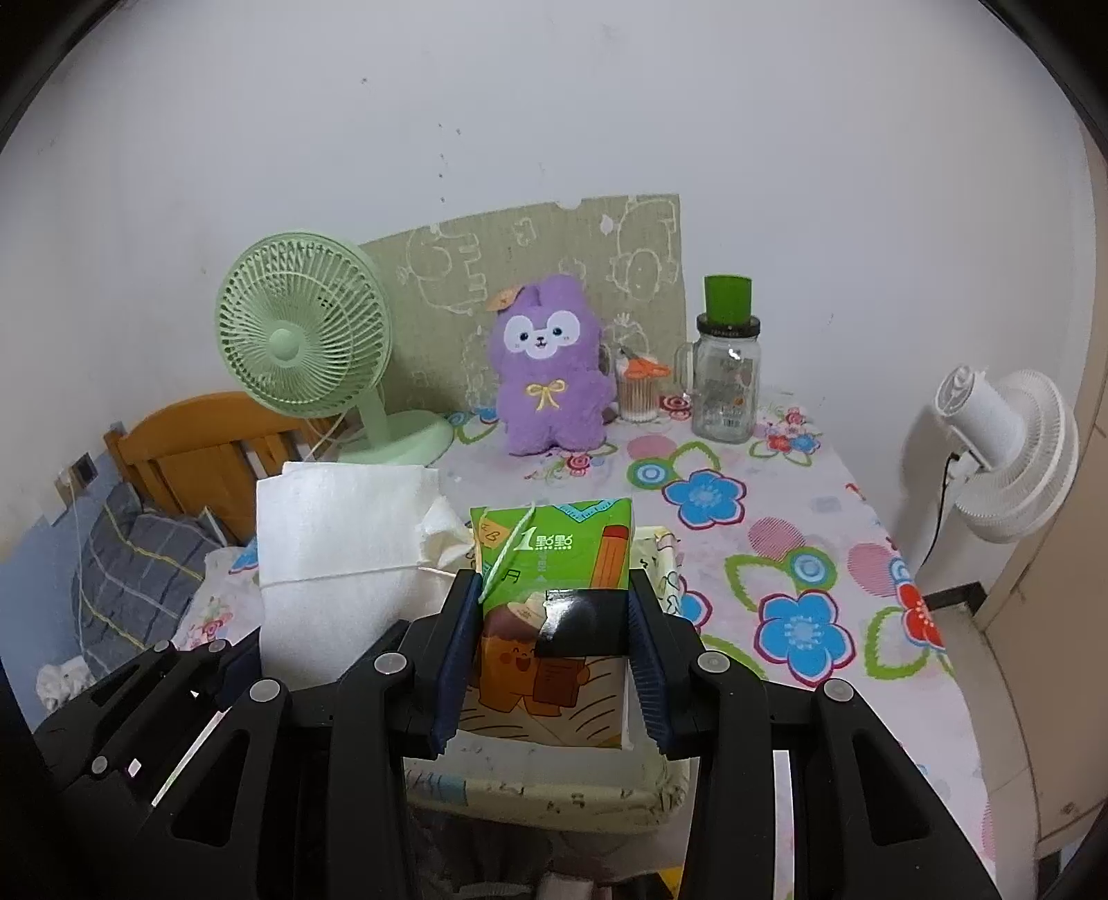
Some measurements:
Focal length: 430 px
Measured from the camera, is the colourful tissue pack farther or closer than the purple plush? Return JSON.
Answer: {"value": "closer"}
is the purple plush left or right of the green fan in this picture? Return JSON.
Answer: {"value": "right"}
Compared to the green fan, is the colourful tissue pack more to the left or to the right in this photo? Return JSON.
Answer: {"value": "right"}
